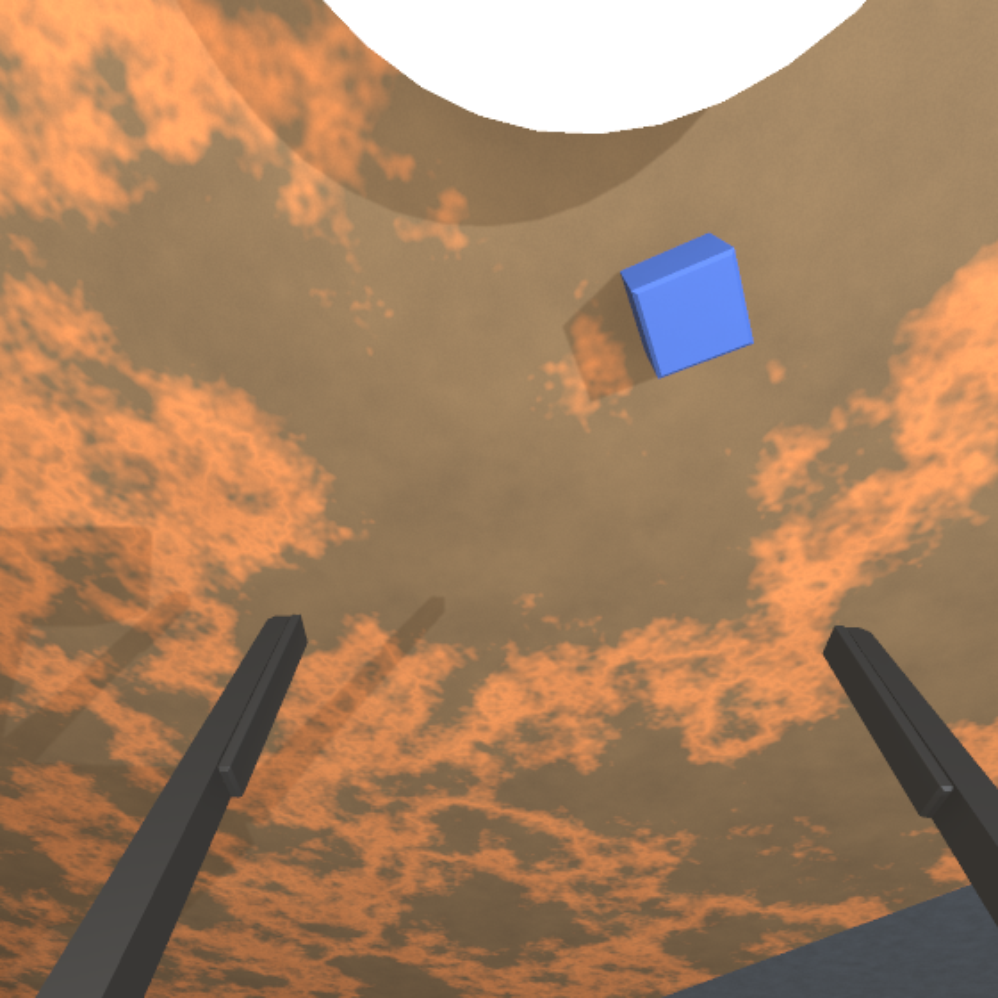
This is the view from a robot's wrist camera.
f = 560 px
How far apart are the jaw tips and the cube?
Distance from the claw tips to the cube is estimated at 12.4 cm.
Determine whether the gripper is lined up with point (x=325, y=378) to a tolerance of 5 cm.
No.
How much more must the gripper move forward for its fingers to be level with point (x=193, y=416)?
Counting only the direction the gripper points, point (x=193, y=416) is ahead of the jaw tips by 14.9 cm.
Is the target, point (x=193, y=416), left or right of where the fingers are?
The side of the gripper that point (x=193, y=416) is on is the left.
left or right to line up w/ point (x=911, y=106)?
Measured against the claw, point (x=911, y=106) lies right.
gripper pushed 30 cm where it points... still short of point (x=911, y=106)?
No.
